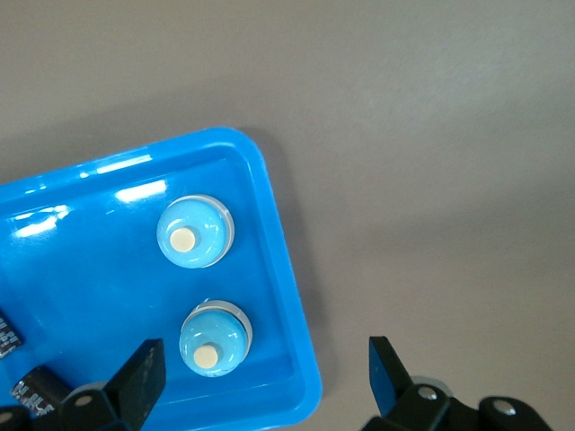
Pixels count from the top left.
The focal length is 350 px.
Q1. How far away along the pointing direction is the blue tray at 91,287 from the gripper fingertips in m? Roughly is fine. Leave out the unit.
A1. 0.16

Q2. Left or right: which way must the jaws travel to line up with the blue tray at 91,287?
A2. left

